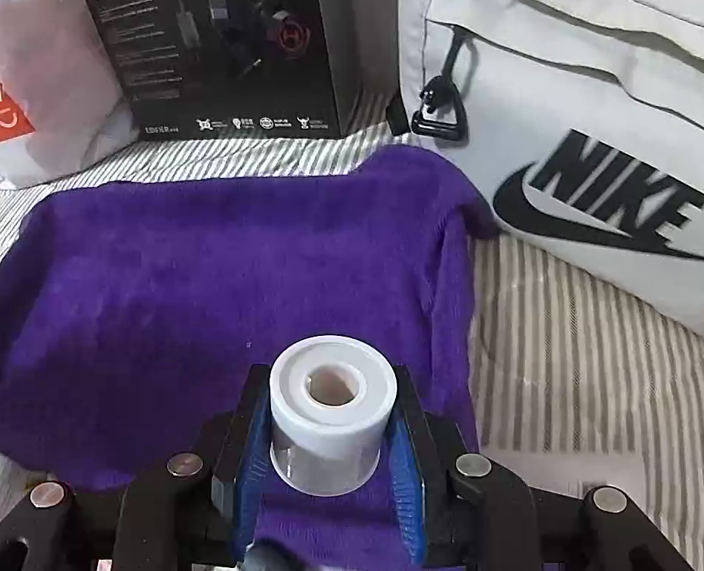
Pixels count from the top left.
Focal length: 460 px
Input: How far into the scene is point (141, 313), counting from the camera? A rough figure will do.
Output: approx. 27 centimeters
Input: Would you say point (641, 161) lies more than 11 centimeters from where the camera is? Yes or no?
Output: yes
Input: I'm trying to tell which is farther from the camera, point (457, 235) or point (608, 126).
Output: point (457, 235)
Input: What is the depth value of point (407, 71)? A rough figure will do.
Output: approx. 26 centimeters
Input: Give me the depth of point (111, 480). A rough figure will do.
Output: approx. 21 centimeters
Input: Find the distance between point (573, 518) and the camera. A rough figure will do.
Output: approx. 7 centimeters
